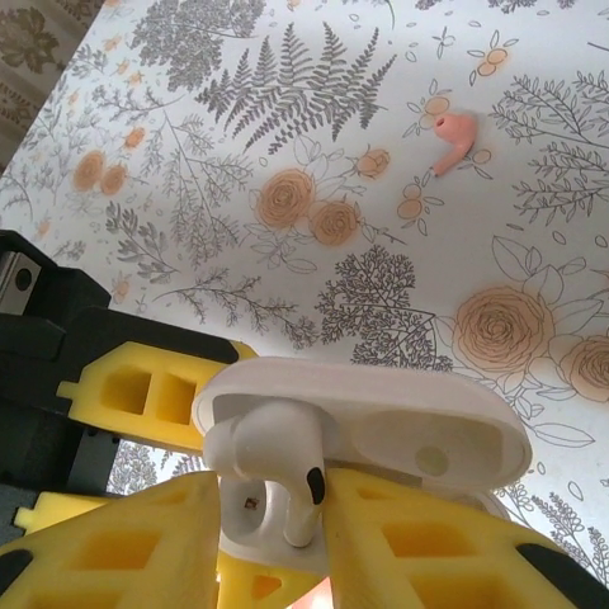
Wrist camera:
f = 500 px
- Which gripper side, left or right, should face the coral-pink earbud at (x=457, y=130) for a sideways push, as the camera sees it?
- Right
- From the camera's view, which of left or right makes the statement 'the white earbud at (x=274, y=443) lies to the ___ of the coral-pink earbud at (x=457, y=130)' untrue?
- Right
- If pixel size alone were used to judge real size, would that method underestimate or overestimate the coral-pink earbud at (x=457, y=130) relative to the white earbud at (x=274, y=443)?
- Underestimate
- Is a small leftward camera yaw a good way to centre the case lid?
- No
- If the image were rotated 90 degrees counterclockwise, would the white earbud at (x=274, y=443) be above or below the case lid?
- Below
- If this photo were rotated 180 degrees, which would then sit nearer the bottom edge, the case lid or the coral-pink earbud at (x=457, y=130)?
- The coral-pink earbud
